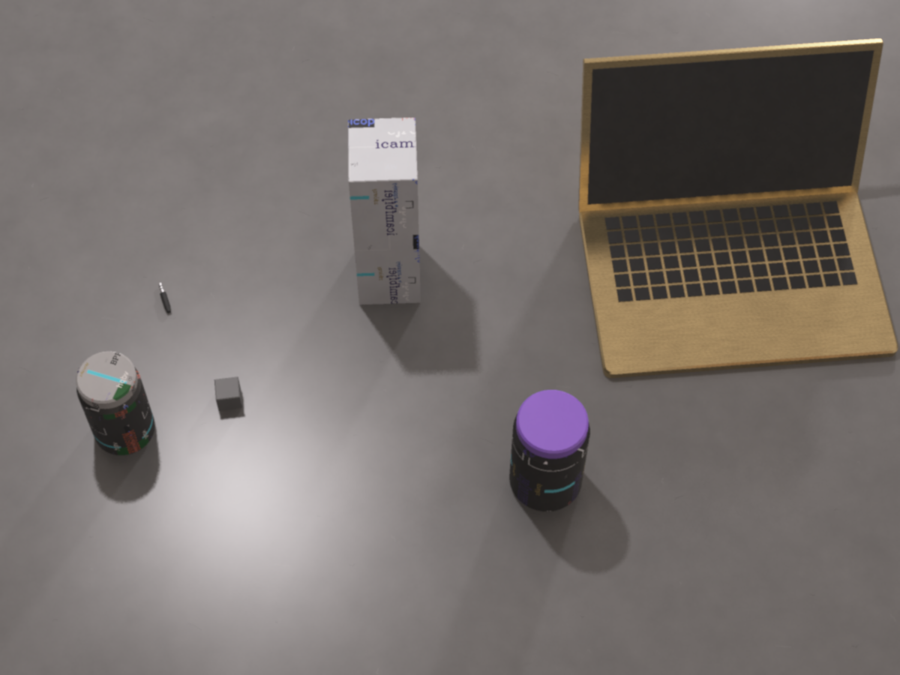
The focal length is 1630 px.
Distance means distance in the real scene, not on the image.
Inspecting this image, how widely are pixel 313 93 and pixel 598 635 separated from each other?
0.738 m

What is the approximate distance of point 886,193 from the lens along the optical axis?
1857mm

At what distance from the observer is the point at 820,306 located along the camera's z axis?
176.6 centimetres

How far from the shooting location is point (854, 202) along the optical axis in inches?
72.29

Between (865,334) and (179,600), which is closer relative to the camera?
(179,600)

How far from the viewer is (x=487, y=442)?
1694 millimetres

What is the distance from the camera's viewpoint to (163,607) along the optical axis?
160.2 cm

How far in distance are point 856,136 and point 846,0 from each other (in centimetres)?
29.1

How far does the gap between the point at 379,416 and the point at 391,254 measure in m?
0.170

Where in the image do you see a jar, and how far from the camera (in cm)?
(549, 450), 154.2 cm

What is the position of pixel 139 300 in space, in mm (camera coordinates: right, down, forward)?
(-339, -41, 1783)

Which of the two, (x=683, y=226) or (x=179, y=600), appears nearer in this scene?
(x=179, y=600)

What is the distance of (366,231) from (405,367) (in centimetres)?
16.6

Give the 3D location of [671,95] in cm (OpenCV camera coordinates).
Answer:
(23.6, -25.7, 173.7)

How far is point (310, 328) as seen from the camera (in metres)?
1.765

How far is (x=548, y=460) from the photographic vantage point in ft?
5.104

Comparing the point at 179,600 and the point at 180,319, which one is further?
the point at 180,319

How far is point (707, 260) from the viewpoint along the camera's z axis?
1.795 metres
